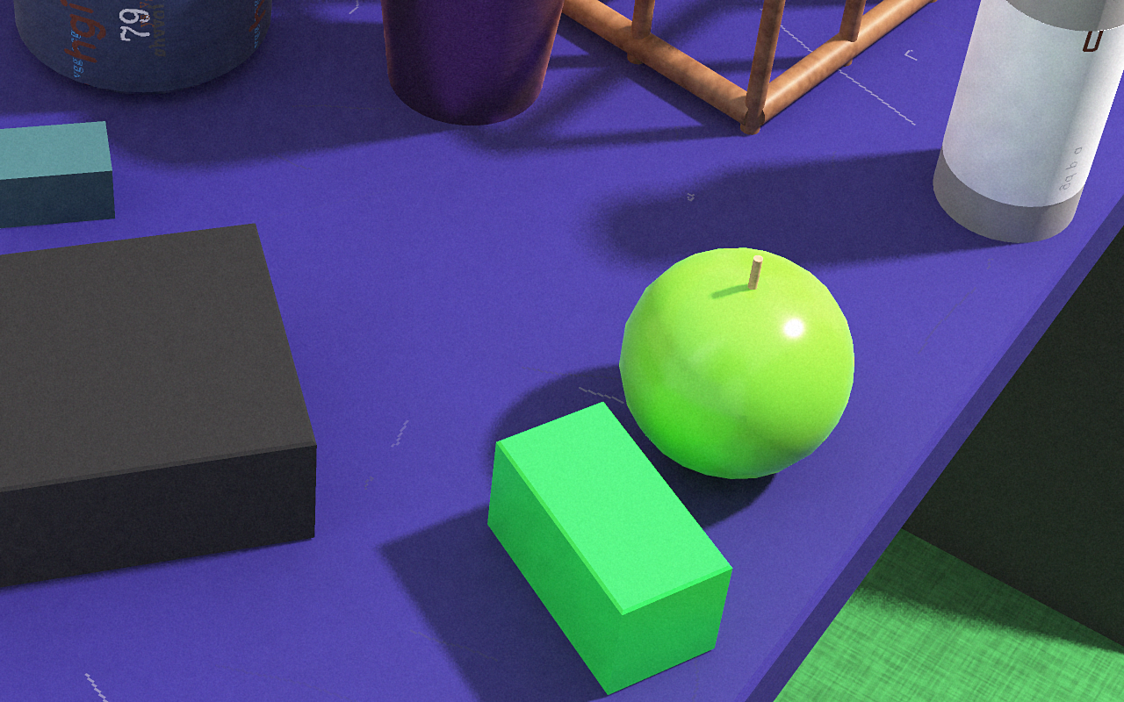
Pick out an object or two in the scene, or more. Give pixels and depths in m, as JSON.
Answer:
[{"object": "block", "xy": [607, 547], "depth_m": 0.581}]

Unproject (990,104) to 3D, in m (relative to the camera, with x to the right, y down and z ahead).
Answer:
(0.125, -0.072, 0.692)

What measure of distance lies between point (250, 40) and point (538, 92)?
0.091 meters

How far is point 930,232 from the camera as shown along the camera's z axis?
72.1 centimetres

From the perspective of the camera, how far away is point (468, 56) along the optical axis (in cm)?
71.2

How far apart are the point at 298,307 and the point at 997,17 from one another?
0.215 meters

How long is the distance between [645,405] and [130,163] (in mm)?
189

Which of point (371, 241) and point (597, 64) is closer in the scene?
point (371, 241)

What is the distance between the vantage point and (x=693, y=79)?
748 millimetres

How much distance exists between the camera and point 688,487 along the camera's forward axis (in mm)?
642

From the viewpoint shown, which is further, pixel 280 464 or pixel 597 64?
pixel 597 64

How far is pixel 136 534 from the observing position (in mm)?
597

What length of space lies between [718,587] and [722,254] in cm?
9.5

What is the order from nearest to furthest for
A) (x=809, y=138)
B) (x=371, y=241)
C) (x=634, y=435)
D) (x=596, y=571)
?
1. (x=596, y=571)
2. (x=634, y=435)
3. (x=371, y=241)
4. (x=809, y=138)

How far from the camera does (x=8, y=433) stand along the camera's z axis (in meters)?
0.584

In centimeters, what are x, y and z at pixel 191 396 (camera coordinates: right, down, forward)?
(-9.3, 1.1, 59.8)

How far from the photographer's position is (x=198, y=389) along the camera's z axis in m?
0.599

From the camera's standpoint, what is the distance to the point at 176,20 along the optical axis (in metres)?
0.708
